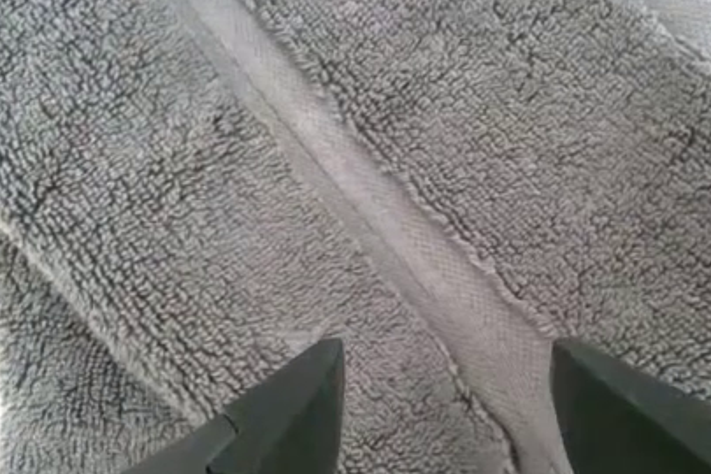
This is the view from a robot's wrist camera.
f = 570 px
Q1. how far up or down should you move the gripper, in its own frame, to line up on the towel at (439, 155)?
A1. 30 millimeters up

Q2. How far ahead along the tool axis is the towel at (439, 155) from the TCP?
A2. 59 millimeters

